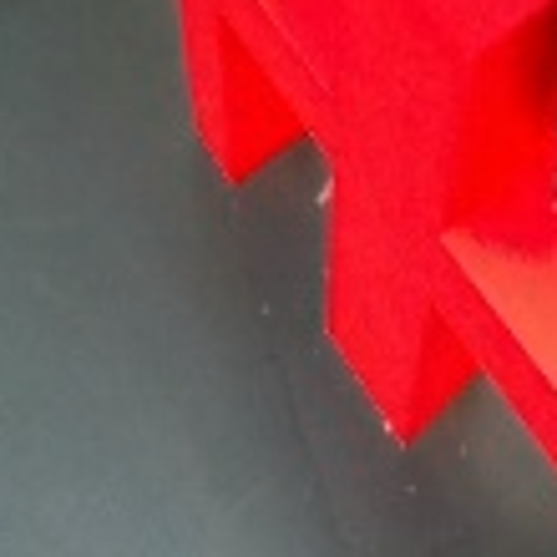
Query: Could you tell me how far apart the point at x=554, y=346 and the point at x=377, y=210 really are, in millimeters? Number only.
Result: 41
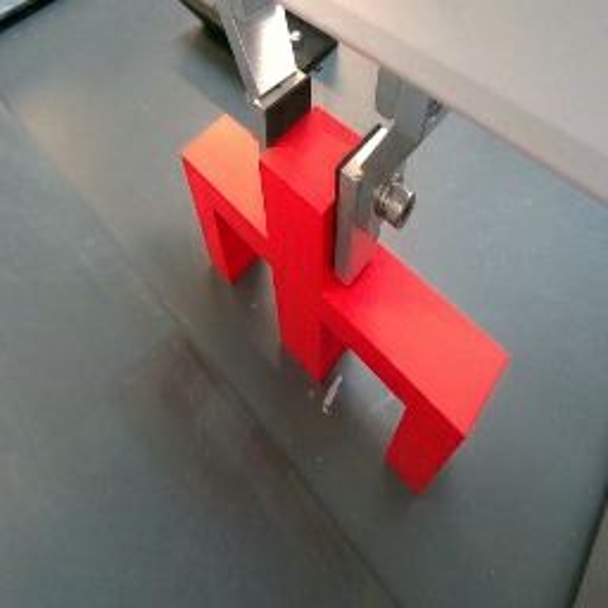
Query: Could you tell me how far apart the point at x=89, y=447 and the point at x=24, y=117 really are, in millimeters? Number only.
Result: 283
